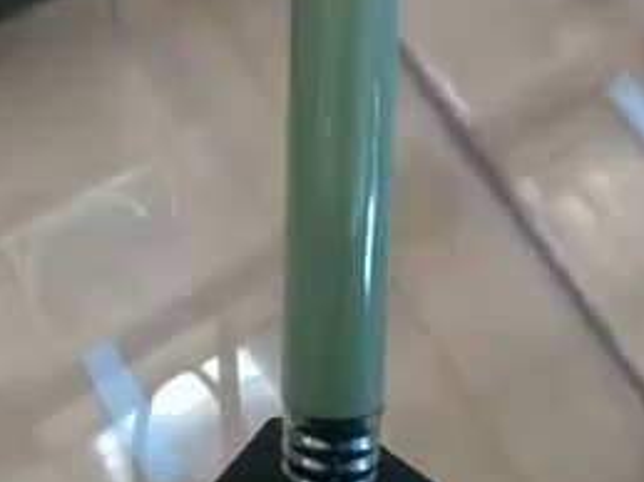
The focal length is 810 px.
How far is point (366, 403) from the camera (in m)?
0.09
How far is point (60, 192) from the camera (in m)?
0.21
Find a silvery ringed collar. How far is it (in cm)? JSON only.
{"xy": [334, 455], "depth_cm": 8.7}
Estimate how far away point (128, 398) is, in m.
0.20
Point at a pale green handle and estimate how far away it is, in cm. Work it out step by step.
Position in the image: (339, 157)
Edge pixels: (290, 137), (392, 139)
Size in pixels = √((392 − 290)² + (139 − 137)²) = 102 px
True size ≈ 1.0 cm
Distance = focal length × true size ÷ size in pixels = 810 × 1.0 ÷ 102 = 7.9 cm
